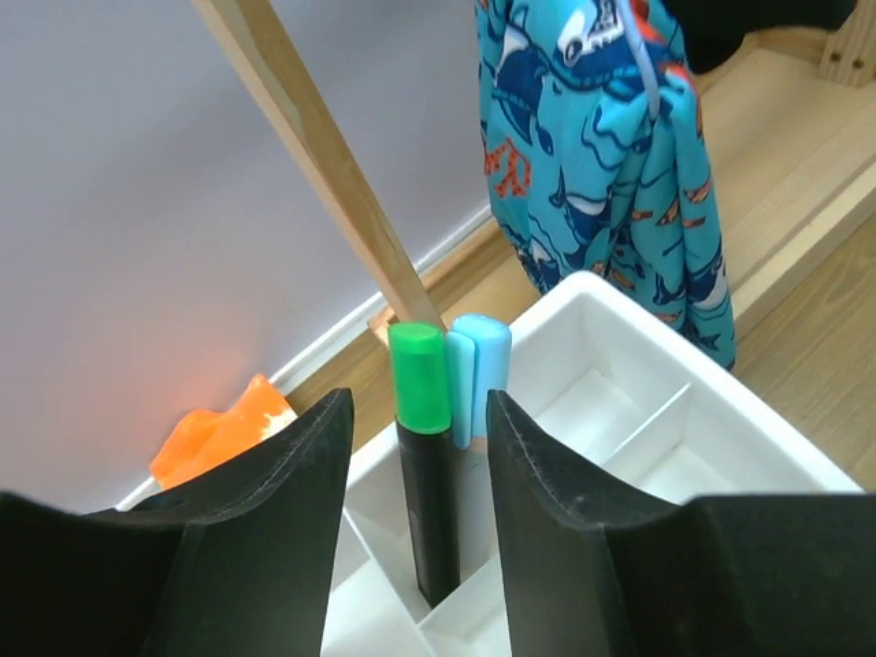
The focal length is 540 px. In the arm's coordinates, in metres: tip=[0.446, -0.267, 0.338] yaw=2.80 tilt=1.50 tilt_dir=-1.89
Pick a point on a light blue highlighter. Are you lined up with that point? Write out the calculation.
Light blue highlighter: at (482, 363)
Going straight down, the gripper lands at: (457, 457)
Gap right in the picture ≈ 0.013 m
Gap up in the picture ≈ 0.025 m
Picture right, in the arm's axes = (cos(yaw), sin(yaw)) = (cos(2.80), sin(2.80)) = (-0.942, 0.335)
Picture up, in the arm's axes = (-sin(yaw), cos(yaw)) = (-0.335, -0.942)
Move = gap right × picture right + gap up × picture up = 0.013 × (-0.942, 0.335) + 0.025 × (-0.335, -0.942) = (-0.021, -0.019) m
New position = tip + move = (0.446, -0.267) + (-0.021, -0.019) = (0.425, -0.286) m
Distance to move = √((-0.021)² + (-0.019)²) = 0.028 m
Lined up (within 0.02 m)? 0.028 ≥ 0.02, so no
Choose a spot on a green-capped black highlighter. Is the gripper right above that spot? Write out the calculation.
Green-capped black highlighter: at (427, 466)
Going straight down, the gripper lands at: (457, 457)
Gap right in the picture ≈ -0.009 m
Gap up in the picture ≈ -0.003 m
Picture right, in the arm's axes = (cos(yaw), sin(yaw)) = (cos(2.80), sin(2.80)) = (-0.942, 0.335)
Picture up, in the arm's axes = (-sin(yaw), cos(yaw)) = (-0.335, -0.942)
Move = gap right × picture right + gap up × picture up = -0.009 × (-0.942, 0.335) + (-0.003) × (-0.335, -0.942) = (0.009, 0.000) m
New position = tip + move = (0.446, -0.267) + (0.009, 0.000) = (0.455, -0.267) m
Distance to move = √(0.009² + 0.000²) = 0.009 m
Lined up (within 0.02 m)? 0.009 < 0.02, so yes
